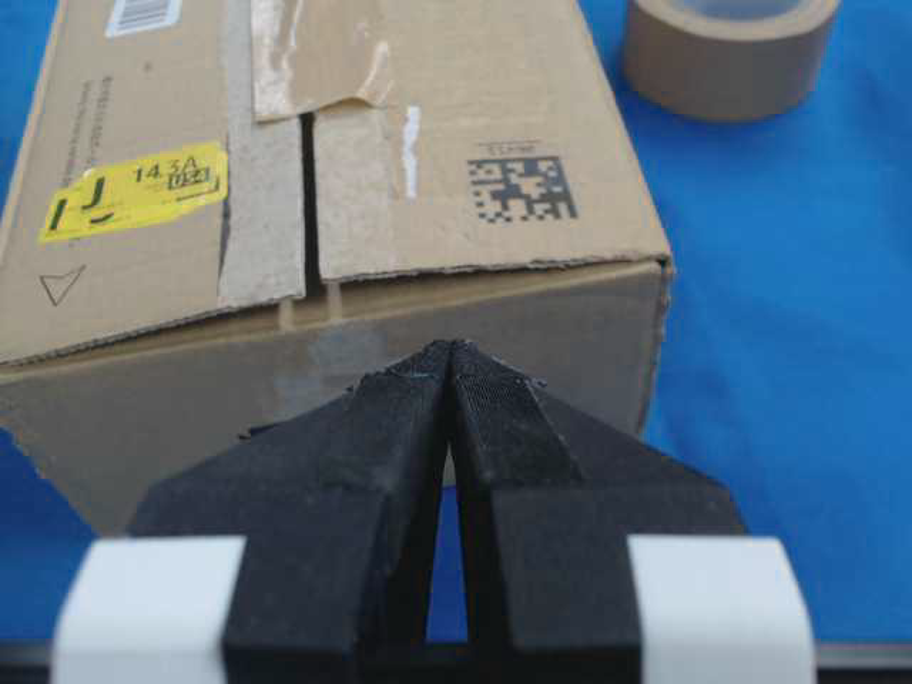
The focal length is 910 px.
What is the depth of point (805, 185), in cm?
42.6
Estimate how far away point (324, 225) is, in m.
0.259
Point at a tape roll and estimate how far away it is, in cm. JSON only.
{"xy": [727, 59], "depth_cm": 43.0}
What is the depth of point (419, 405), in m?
0.108
